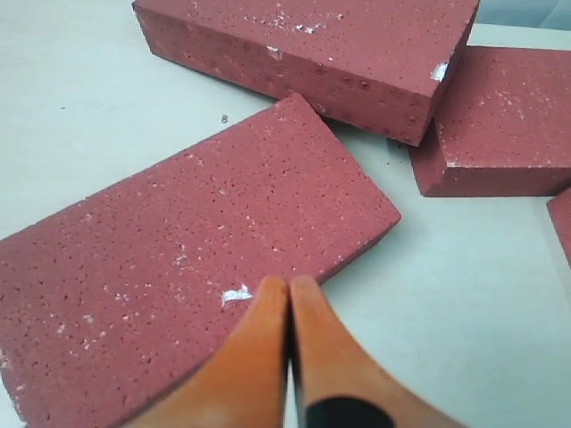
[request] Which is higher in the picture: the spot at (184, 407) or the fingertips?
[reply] the fingertips
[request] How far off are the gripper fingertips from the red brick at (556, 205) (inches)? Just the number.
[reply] 13.0
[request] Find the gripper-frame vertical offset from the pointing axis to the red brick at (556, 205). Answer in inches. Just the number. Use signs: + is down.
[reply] 2.5
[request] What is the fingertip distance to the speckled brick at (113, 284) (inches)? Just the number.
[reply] 6.2
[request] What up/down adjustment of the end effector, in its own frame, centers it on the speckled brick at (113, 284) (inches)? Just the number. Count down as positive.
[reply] 2.4
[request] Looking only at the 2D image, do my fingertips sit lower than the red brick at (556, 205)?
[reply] yes
